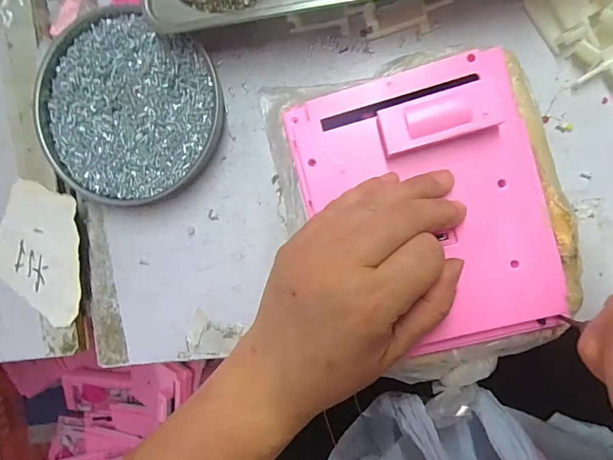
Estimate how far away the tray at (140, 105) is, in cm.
30.9
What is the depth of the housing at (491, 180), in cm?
22.8
